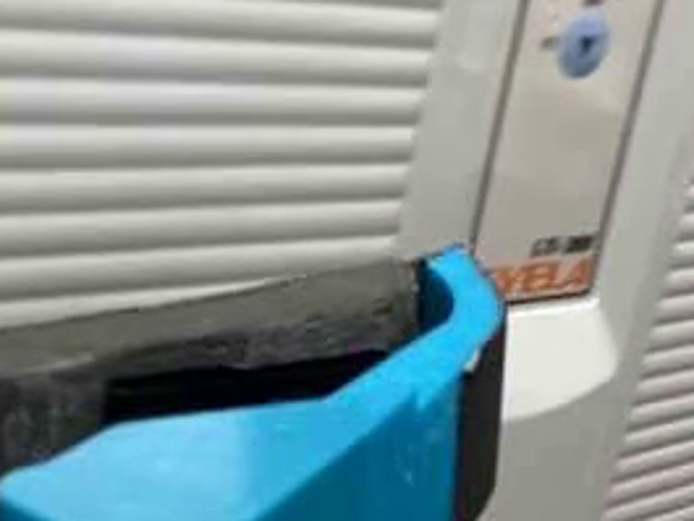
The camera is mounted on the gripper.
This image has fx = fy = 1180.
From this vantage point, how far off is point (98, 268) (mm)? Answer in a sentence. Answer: I'd estimate 190 mm.
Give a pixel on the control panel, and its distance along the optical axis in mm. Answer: (595, 24), 228 mm
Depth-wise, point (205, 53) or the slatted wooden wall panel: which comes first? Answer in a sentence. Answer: There isn't a slatted wooden wall panel in this view.
